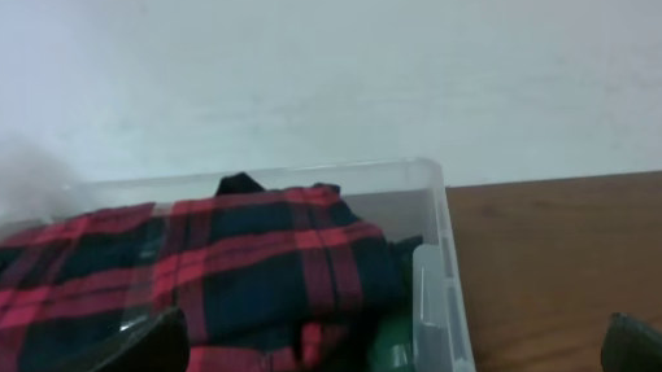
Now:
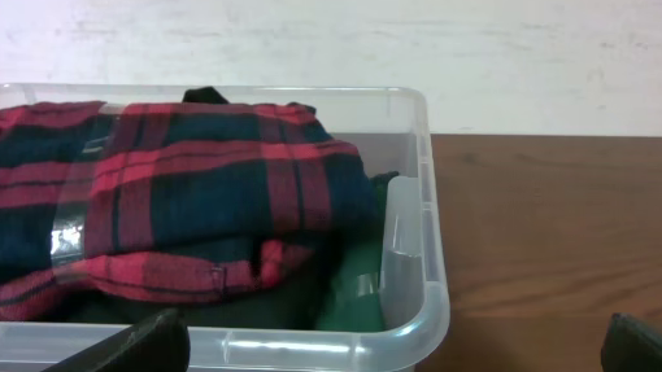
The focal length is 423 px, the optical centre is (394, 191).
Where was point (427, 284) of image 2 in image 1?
[455, 364]
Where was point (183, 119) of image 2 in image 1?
[223, 215]
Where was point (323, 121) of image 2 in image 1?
[348, 200]
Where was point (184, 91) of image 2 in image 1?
[220, 179]
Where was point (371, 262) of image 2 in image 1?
[404, 332]
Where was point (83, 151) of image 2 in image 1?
[141, 255]
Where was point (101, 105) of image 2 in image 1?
[152, 207]
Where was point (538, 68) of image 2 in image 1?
[547, 116]
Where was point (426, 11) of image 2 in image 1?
[434, 76]
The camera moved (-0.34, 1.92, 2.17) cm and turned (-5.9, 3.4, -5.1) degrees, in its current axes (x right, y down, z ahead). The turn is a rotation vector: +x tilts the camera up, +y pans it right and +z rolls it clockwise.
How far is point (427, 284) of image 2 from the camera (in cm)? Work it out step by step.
Same point in image 1: (455, 364)
Lens distortion: small
With the camera's turn undone = (455, 364) rotated by (5.9, -3.4, 5.1) degrees = (415, 318)
Parallax in y = 318 - 284 = 34 px
Pixels from centre = 318 - 191 = 127 px
Depth = (focal length * move down - pixels from centre * move ahead) / parallax = (423 * 1.92 - 127 * 2.17) / 34 = (812.16 - 275.59) / 34 = 536.57 / 34 = 15.8 cm
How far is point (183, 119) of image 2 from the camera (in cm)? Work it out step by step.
Same point in image 1: (223, 215)
Lens distortion: small
With the camera's turn undone = (223, 215) rotated by (5.9, -3.4, 5.1) degrees = (193, 155)
Parallax in y = 155 - 119 = 36 px
Pixels from centre = 155 - 191 = -36 px
Depth = (focal length * move down - pixels from centre * move ahead) / parallax = (423 * 1.92 - (-36) * 2.17) / 36 = (812.16 - (-78.12)) / 36 = 890.28 / 36 = 24.7 cm
